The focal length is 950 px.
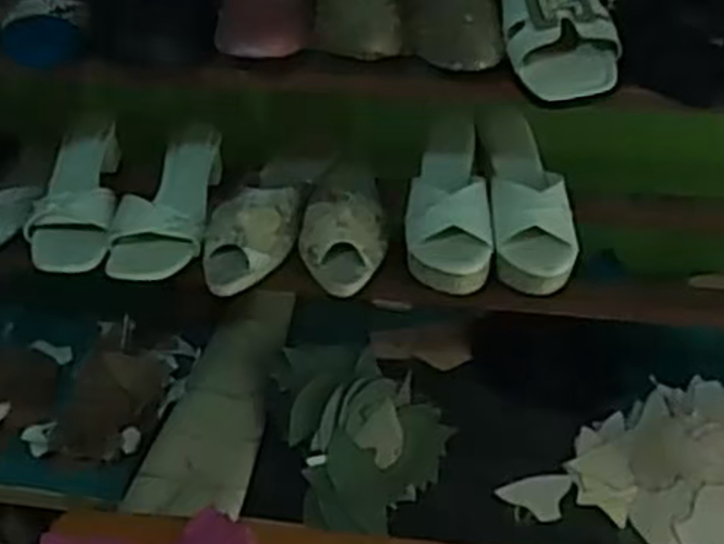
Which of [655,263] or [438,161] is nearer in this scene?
[438,161]

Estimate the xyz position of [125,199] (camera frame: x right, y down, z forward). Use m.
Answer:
(-0.247, -0.076, 0.972)

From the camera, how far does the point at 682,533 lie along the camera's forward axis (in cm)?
100.3

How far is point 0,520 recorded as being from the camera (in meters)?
1.174

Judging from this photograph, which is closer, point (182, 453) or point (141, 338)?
point (182, 453)

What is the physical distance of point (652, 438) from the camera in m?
1.052

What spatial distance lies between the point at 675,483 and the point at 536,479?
0.141m

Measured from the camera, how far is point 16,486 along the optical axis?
3.475 feet

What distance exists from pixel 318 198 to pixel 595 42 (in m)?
0.306

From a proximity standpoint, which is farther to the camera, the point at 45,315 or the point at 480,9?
the point at 45,315

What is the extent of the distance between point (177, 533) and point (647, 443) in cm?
51.6

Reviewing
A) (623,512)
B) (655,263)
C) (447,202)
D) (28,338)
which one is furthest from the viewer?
(655,263)

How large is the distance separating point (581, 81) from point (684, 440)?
448 mm

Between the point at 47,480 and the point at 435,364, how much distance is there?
484mm

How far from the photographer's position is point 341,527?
3.294ft

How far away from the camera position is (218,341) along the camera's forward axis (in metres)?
1.110

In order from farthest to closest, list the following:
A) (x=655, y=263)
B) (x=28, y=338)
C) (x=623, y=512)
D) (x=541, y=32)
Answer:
(x=655, y=263) > (x=28, y=338) > (x=623, y=512) > (x=541, y=32)

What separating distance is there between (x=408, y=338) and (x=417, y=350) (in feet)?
0.067

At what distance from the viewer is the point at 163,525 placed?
89.0cm

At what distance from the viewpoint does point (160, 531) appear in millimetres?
879

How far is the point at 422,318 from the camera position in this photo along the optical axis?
121.7cm

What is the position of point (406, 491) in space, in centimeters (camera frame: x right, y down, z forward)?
(4.8, 23.5, 101.9)

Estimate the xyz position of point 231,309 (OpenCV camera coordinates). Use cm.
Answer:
(-16.0, 4.6, 114.7)
